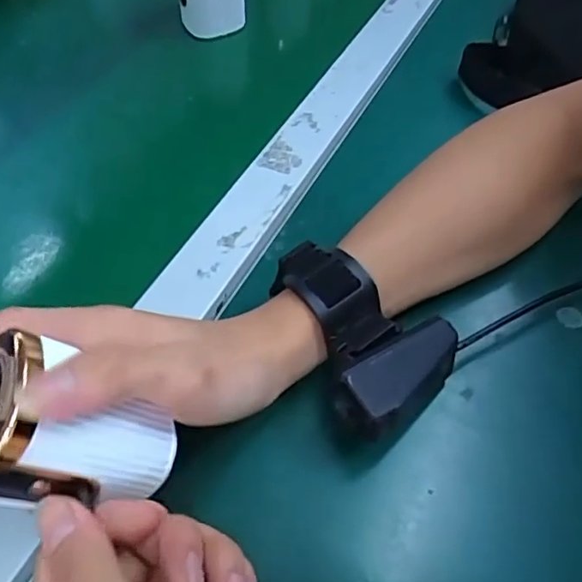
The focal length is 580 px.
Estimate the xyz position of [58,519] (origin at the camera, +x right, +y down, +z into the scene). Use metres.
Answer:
(-0.081, 0.078, 0.204)

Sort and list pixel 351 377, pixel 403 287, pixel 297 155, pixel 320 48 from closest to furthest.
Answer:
1. pixel 351 377
2. pixel 403 287
3. pixel 297 155
4. pixel 320 48

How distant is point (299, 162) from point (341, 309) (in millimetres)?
153

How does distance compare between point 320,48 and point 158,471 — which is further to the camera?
point 320,48

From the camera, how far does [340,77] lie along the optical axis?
451 mm

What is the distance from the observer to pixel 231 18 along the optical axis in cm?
48.7

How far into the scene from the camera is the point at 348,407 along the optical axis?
0.267 m

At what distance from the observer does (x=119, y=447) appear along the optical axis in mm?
219

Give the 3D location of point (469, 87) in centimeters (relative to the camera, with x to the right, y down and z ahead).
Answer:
(13.4, -15.4, 43.8)

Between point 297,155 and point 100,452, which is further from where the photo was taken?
point 297,155

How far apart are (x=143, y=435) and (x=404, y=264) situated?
154mm

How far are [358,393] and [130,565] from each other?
0.114 meters

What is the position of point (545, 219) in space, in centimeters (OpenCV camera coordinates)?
(14.3, -4.2, 34.0)

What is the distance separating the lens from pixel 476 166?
323 mm

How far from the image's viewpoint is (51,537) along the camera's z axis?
20.2 cm

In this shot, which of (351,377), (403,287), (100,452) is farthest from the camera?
(403,287)

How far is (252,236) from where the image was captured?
35.8 centimetres

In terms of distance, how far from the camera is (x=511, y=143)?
0.324m

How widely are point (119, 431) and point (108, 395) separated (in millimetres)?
23

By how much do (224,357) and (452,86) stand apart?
32.4 cm

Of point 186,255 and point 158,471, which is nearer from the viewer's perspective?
point 158,471

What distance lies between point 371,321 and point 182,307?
10.9cm

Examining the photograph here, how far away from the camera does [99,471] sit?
0.708ft
